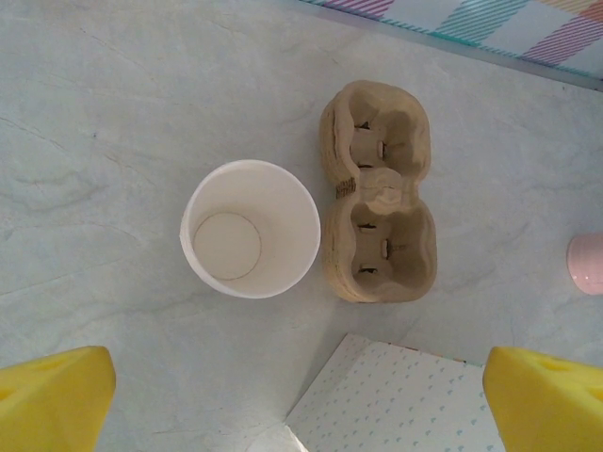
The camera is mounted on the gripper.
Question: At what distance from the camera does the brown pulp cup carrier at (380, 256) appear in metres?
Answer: 0.383 m

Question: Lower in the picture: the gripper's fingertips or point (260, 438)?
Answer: point (260, 438)

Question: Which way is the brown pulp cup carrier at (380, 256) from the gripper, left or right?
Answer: right

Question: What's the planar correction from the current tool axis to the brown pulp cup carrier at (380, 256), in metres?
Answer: 0.087 m to the right, 0.123 m down

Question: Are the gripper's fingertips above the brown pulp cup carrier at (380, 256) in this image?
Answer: no

